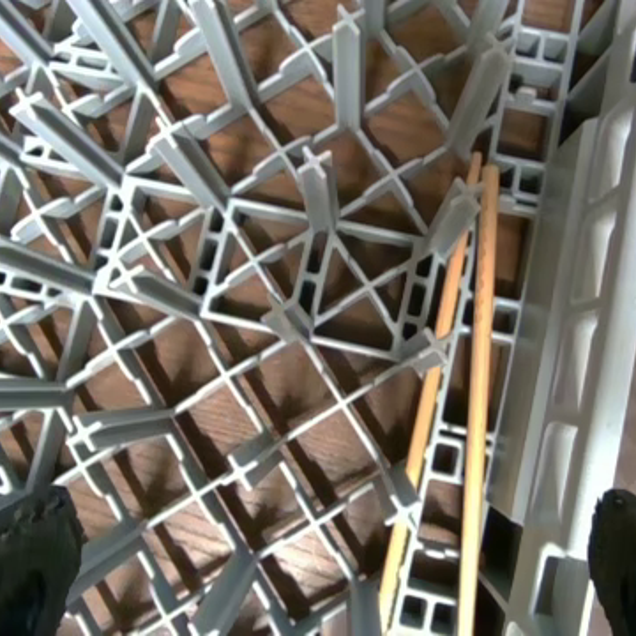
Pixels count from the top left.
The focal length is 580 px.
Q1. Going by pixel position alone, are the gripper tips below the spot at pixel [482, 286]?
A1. Yes.

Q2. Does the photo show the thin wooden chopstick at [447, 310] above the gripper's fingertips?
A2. Yes.

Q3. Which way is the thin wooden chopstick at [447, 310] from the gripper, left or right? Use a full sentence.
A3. For alignment with the thin wooden chopstick at [447, 310], the direction of travel is right.

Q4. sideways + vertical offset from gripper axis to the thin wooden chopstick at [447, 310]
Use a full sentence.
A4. The sideways and vertical offset from the gripper's axis to the thin wooden chopstick at [447, 310] is 5.5 centimeters to the right and 4.0 centimeters down.

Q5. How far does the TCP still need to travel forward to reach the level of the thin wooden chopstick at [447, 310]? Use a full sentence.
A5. Depth-wise, along the approach, the thin wooden chopstick at [447, 310] lies in front of the fingers by 16.7 centimeters.

